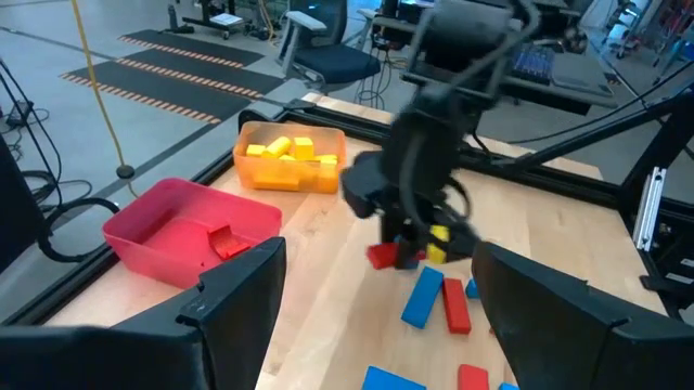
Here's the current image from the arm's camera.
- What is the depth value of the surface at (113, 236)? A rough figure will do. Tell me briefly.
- Measured from the camera, the surface at (113, 236) is 40 centimetres away.
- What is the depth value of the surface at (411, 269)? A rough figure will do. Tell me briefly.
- Measured from the camera, the surface at (411, 269) is 50 centimetres away.
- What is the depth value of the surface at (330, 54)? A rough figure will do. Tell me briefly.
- Measured from the camera, the surface at (330, 54) is 217 centimetres away.
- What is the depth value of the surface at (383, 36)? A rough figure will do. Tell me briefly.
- Measured from the camera, the surface at (383, 36) is 119 centimetres away.
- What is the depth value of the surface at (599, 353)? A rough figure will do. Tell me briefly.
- Measured from the camera, the surface at (599, 353) is 6 centimetres away.
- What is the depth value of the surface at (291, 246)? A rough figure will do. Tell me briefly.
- Measured from the camera, the surface at (291, 246) is 51 centimetres away.
